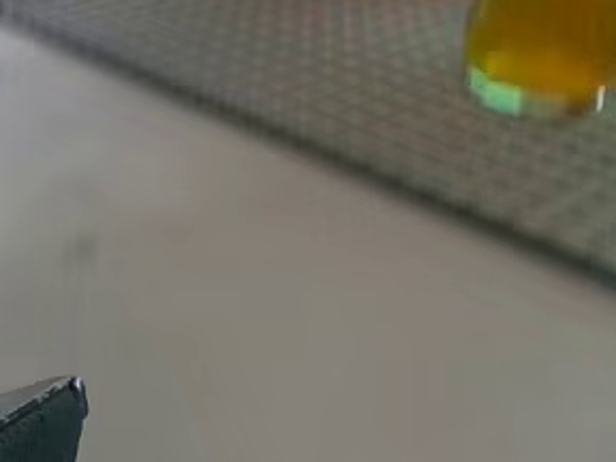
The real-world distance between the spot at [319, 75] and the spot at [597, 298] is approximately 172 mm.
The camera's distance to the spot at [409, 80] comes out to 348 mm.
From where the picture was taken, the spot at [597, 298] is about 216 mm away.
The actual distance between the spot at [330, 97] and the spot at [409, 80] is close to 36 mm.
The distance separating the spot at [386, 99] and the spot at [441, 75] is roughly 33 mm.
